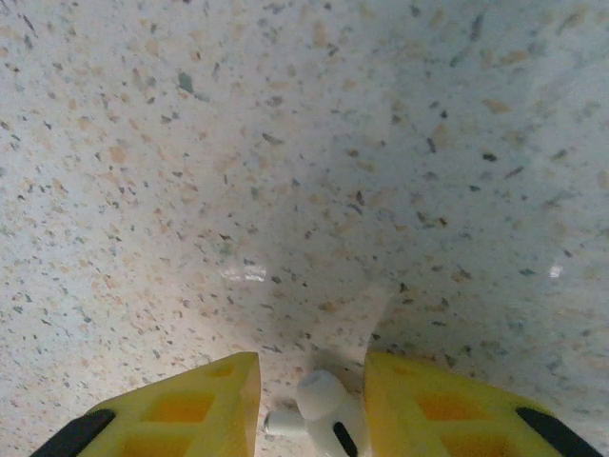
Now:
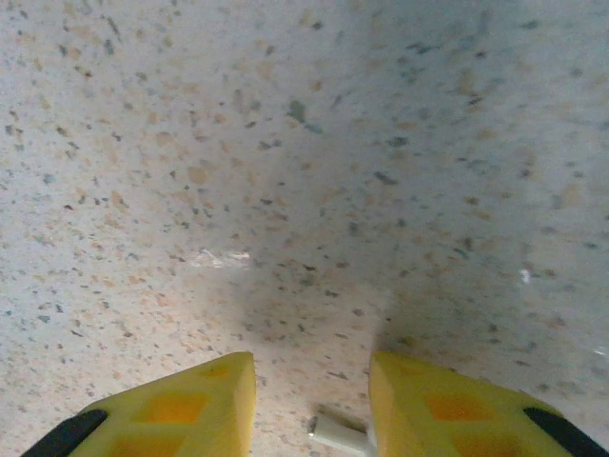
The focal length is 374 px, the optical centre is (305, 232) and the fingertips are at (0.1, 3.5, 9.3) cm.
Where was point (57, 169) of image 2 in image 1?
[7, 162]
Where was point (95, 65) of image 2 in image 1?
[21, 60]
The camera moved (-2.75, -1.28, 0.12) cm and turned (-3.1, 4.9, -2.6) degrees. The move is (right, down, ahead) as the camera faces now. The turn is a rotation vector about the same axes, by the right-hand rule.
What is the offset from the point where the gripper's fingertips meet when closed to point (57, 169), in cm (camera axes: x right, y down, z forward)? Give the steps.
Same point in image 1: (7, 162)
Lens distortion: small
With the camera's turn undone = (7, 162) rotated by (3.1, -4.9, 2.6) degrees = (-49, 119)
Shift in x = -49 − 57 = -106 px
Pixels from centre = -49 − 305 = -354 px
Depth = (focal length × move right − pixels from centre × move ahead) ÷ shift = (374 × (-2.75) − (-354) × 0.12) ÷ (-106) = (-1028.5 − (-42.48)) ÷ (-106) = -986.02 ÷ (-106) = 9.3 cm
Right of the camera = (x − centre x) × depth ÷ focal length = (57 − 305) × 9.3 ÷ 374 = -6.2 cm
Down from the camera = (y − centre y) × depth ÷ focal length = (169 − 232) × 9.3 ÷ 374 = -1.6 cm
From the fingertips = (right, down, depth) − fingertips = (-6.2, -1.6, 9.3) − (0.1, 3.5, 9.3) = (-6.3, -5.1, 0.0) cm
Between the fingers? no
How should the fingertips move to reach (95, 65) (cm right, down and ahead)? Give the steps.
Same point in image 1: (21, 60)
Lens distortion: small
With the camera's turn undone = (21, 60) rotated by (3.1, -4.9, 2.6) degrees = (-33, 6)
Shift in x = -33 − 95 = -128 px
Pixels from centre = -33 − 305 = -338 px
Depth = (focal length × move right − pixels from centre × move ahead) ÷ shift = (374 × (-2.75) − (-338) × 0.12) ÷ (-128) = (-1028.5 − (-40.56)) ÷ (-128) = -987.94 ÷ (-128) = 7.7 cm
Right of the camera = (x − centre x) × depth ÷ focal length = (95 − 305) × 7.7 ÷ 374 = -4.3 cm
Down from the camera = (y − centre y) × depth ÷ focal length = (65 − 232) × 7.7 ÷ 374 = -3.4 cm
From the fingertips = (right, down, depth) − fingertips = (-4.3, -3.4, 7.7) − (0.1, 3.5, 9.3) = (-4.4, -6.9, -1.6) cm
Between the fingers? no
